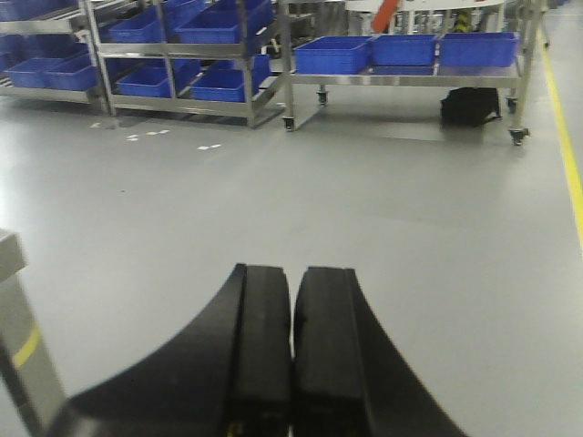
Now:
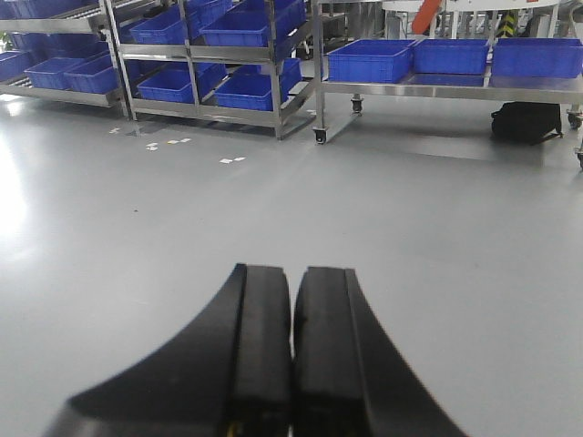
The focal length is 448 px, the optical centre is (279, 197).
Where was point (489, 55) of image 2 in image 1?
[437, 49]
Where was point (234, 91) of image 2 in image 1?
[209, 85]
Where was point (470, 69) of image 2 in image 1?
[420, 61]
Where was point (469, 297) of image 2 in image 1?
[414, 245]
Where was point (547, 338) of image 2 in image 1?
[475, 270]
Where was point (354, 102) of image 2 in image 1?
[320, 94]
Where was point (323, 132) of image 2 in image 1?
[292, 120]
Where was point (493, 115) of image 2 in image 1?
[442, 101]
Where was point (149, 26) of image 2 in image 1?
[128, 26]
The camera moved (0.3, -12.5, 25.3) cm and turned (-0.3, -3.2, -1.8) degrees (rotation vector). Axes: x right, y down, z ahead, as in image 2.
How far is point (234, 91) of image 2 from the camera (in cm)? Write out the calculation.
Match in image 1: (209, 85)
Lens distortion: small
Without the rotation = (209, 85) rotated by (0.3, 3.2, 1.8) degrees = (238, 82)
Parallax in y = 82 - 91 = -9 px, too small to triangulate
Depth ≈ 310.2 cm
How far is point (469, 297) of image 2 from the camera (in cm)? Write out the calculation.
Match in image 1: (414, 245)
Lens distortion: small
Without the rotation = (414, 245) rotated by (0.3, 3.2, 1.8) degrees = (440, 248)
Parallax in y = 248 - 297 = -49 px
Pixels from centre = 248 - 197 = 51 px
Depth = (focal length · move down - pixels from centre · move ahead) / parallax = (448 · (-12.5) - 51 · 25.3) / (-49) = (-5600 - 1290.3) / (-49) = -6890.3 / (-49) = 140.6 cm
